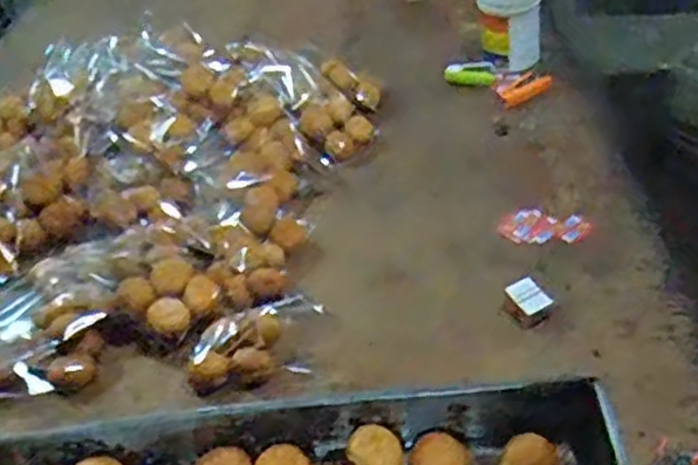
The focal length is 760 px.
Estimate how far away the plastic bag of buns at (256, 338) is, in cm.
93.6
